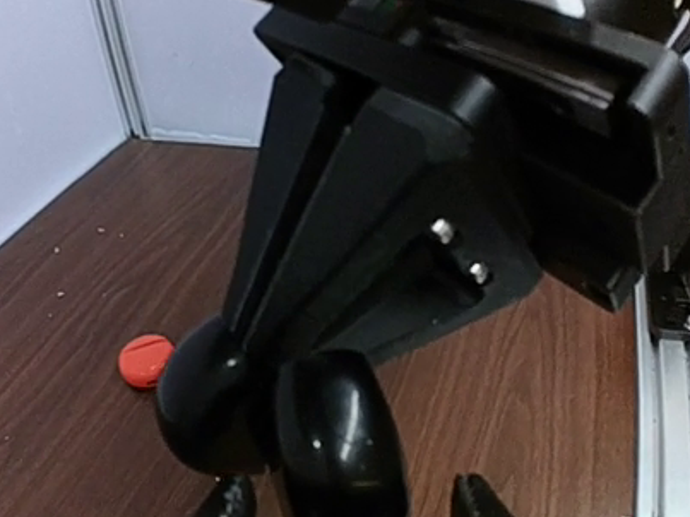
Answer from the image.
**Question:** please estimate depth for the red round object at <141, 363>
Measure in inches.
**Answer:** 17.0 inches

